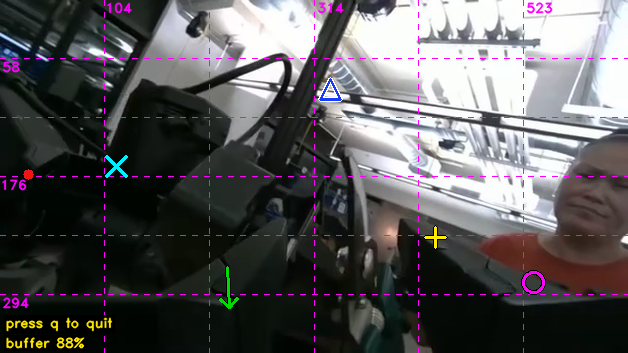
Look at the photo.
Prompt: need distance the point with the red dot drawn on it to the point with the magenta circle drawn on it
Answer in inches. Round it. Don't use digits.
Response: Ten inches.

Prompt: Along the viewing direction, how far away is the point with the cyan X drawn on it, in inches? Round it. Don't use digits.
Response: Eight inches.

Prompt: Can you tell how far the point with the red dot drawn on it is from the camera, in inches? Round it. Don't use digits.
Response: Seven inches.

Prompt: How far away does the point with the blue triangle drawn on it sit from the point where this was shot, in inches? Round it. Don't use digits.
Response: One hundred twenty inches.

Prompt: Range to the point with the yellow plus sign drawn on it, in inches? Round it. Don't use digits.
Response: Three inches.

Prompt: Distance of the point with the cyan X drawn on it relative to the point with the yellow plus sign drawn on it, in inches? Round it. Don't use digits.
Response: Eight inches.

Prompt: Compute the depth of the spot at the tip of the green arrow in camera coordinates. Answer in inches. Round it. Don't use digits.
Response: Two inches.

